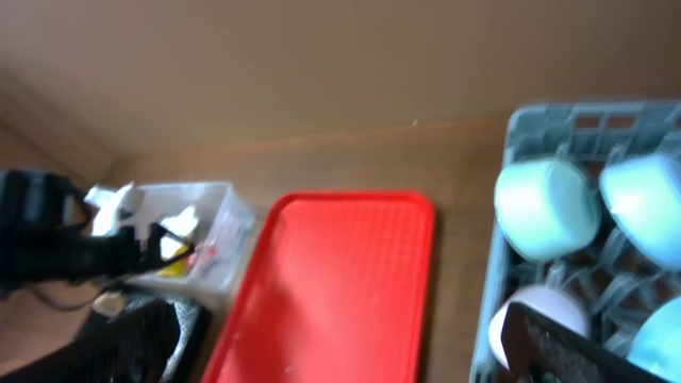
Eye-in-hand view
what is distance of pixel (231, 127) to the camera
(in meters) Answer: That's 0.789 meters.
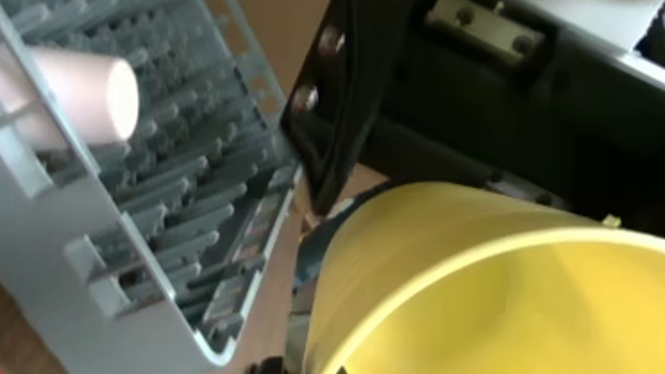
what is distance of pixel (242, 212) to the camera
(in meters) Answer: That's 0.603 meters.
